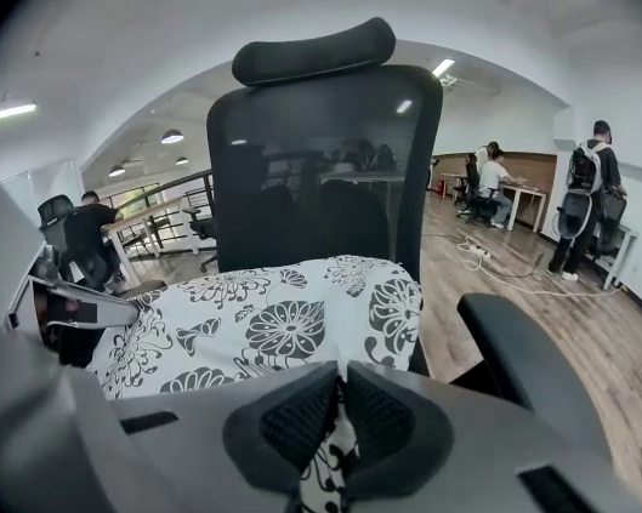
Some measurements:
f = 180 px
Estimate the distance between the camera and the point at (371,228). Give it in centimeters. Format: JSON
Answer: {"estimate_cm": 32.3}
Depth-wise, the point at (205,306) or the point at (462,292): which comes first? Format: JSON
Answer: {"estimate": "point at (205,306)"}
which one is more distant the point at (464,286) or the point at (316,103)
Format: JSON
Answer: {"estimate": "point at (464,286)"}
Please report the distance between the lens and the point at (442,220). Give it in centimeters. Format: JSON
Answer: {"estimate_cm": 246.1}
